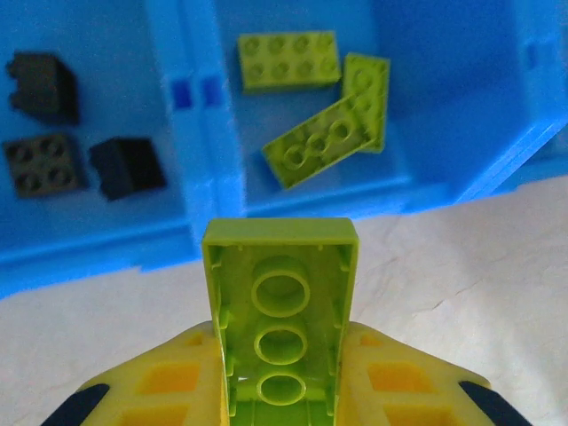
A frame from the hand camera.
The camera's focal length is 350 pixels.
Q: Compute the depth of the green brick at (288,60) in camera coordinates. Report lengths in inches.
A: Maybe 8.7 in.
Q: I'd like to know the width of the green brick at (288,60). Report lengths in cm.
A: About 3.5 cm.
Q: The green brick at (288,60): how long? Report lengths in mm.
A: I'd guess 65 mm.
